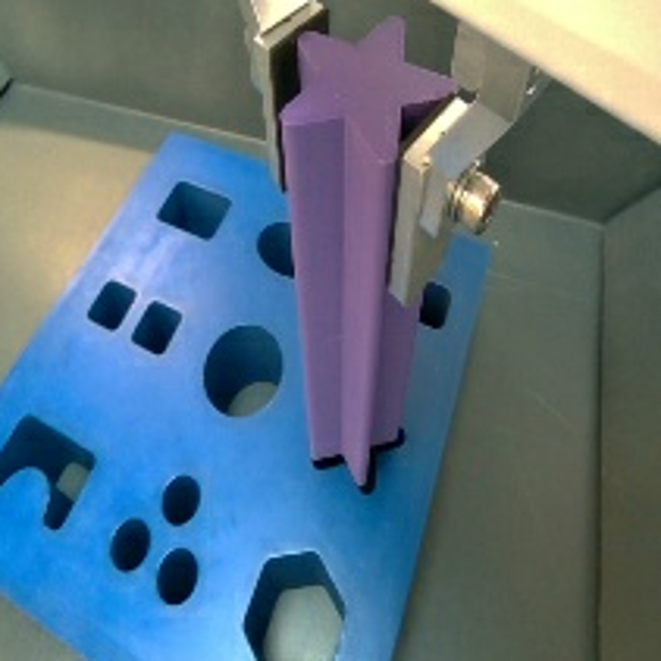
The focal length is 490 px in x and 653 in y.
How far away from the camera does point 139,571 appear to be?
22.0 cm

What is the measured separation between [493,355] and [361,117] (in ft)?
0.749

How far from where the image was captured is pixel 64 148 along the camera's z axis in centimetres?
41.7

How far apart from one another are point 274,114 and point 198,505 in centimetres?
15.2

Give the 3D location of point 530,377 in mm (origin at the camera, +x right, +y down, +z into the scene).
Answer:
(126, 22, 307)

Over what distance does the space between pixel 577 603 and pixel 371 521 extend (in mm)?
119

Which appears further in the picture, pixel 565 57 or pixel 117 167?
pixel 117 167

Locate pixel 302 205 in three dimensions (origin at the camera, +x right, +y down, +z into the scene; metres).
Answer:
(-0.008, -0.025, 0.130)

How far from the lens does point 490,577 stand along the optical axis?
260 millimetres

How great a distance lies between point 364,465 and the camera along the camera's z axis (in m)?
0.201

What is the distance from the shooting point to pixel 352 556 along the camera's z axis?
220 millimetres

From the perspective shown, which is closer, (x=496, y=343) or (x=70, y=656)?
(x=70, y=656)

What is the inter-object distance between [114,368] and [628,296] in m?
0.309

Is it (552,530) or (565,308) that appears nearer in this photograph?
(552,530)

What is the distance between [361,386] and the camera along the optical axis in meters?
0.168

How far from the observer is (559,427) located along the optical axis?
29.3 centimetres

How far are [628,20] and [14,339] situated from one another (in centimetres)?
37.8

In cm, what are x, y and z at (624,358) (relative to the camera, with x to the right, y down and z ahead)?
(17.5, 1.3, 29.0)

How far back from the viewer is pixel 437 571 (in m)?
0.262

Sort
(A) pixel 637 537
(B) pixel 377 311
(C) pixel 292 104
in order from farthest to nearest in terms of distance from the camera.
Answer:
(A) pixel 637 537, (B) pixel 377 311, (C) pixel 292 104

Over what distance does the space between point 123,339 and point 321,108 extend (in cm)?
19.8

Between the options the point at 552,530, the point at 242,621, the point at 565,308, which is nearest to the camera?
the point at 242,621

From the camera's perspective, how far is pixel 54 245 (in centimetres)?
37.1
